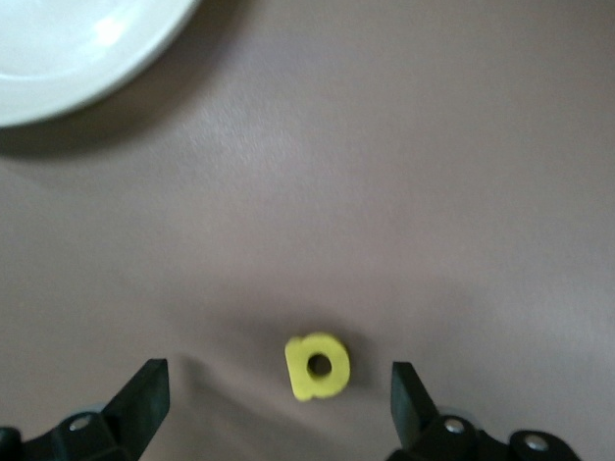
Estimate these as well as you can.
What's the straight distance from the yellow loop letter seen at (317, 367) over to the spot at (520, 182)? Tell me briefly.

Somewhere around 11.5 centimetres.

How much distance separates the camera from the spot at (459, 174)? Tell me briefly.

Roughly 15.9 centimetres from the viewpoint.

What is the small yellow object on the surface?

It is a toy letter that resembles a lowercase "a".

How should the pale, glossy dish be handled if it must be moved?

Gently, by its rim

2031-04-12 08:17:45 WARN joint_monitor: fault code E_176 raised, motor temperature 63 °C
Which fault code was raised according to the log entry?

E_176

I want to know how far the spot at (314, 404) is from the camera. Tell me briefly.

Maybe 16.1 centimetres.

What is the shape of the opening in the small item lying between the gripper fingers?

Round

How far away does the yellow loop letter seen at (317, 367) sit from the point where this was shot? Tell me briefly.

Its depth is about 15.9 centimetres.

